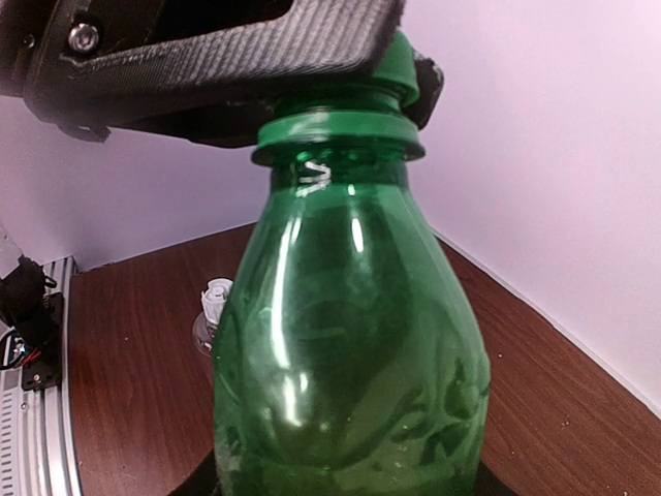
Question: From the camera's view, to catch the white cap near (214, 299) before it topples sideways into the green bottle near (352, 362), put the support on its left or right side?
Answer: right

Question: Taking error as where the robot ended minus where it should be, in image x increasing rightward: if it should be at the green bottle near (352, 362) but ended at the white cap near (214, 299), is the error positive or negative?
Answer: negative

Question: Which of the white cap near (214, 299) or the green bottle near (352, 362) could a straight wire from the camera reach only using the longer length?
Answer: the white cap

